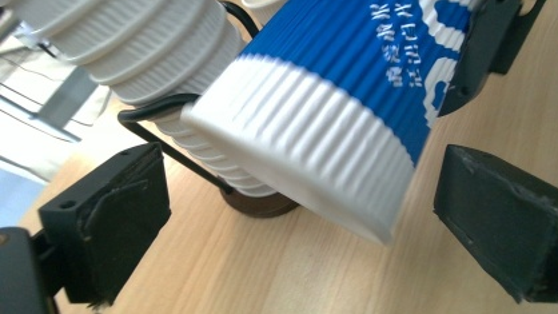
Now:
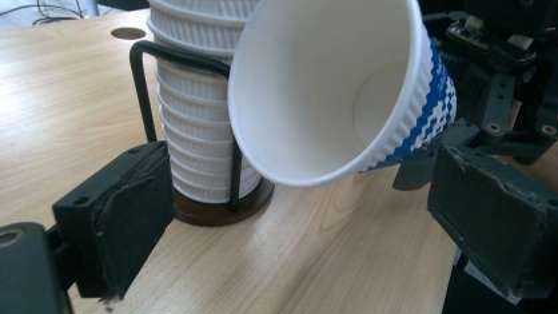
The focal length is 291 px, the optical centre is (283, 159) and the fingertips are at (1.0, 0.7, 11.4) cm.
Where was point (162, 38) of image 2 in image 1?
[134, 103]
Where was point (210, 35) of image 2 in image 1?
[162, 72]
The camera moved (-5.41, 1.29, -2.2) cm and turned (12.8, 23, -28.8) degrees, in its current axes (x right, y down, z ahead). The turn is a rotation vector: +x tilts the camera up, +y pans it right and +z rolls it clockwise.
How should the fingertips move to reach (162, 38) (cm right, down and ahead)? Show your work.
Same point in image 1: (134, 103)
Lens distortion: small
Corrected for the turn = (134, 103) rotated by (-12.8, -23, 28.8) degrees = (7, 44)
Parallax in x = 7 − 162 = -155 px
Pixels from centre = 7 − 283 = -276 px
Depth = (focal length × move right − pixels from centre × move ahead) ÷ parallax = (291 × (-5.41) − (-276) × (-2.2)) ÷ (-155) = (-1574.31 − 607.2) ÷ (-155) = -2181.51 ÷ (-155) = 14.1 cm
Right of the camera = (x − centre x) × depth ÷ focal length = (162 − 283) × 14.1 ÷ 291 = -5.9 cm
Down from the camera = (y − centre y) × depth ÷ focal length = (38 − 159) × 14.1 ÷ 291 = -5.9 cm
Offset = (right, down, depth) − fingertips = (-5.9, -5.9, 14.1) − (1.0, 0.7, 11.4) = (-6.9, -6.6, 2.7) cm
If I closed now, would that point be between the fingertips? no
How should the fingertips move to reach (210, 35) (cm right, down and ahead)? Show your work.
Same point in image 1: (162, 72)
Lens distortion: small
Corrected for the turn = (162, 72) rotated by (-12.8, -23, 28.8) degrees = (68, 38)
Parallax in x = 68 − 210 = -142 px
Pixels from centre = 68 − 283 = -215 px
Depth = (focal length × move right − pixels from centre × move ahead) ÷ parallax = (291 × (-5.41) − (-215) × (-2.2)) ÷ (-142) = (-1574.31 − 473) ÷ (-142) = -2047.31 ÷ (-142) = 14.4 cm
Right of the camera = (x − centre x) × depth ÷ focal length = (210 − 283) × 14.4 ÷ 291 = -3.6 cm
Down from the camera = (y − centre y) × depth ÷ focal length = (35 − 159) × 14.4 ÷ 291 = -6.1 cm
Offset = (right, down, depth) − fingertips = (-3.6, -6.1, 14.4) − (1.0, 0.7, 11.4) = (-4.6, -6.8, 3.0) cm
If I closed now, would that point be between the fingertips? no
